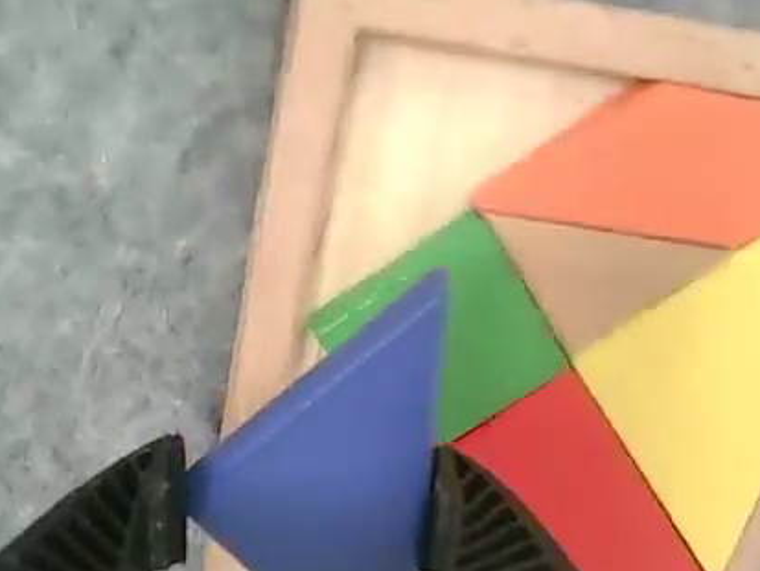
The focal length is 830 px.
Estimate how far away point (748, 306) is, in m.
0.16
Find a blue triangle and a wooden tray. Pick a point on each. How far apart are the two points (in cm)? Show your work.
Blue triangle: pixel (310, 494), depth ≈ 12.3 cm
Wooden tray: pixel (396, 54), depth ≈ 14.2 cm
Offset across the image ≈ 7.3 cm
Depth offset = 14.2 − 12.3 = 1.9 cm
Straight-line distance = √(offset across the image² + depth offset²) = √(7.3² + 1.9²) = 7.5 cm
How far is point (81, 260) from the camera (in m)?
0.15
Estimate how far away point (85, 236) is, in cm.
15.3
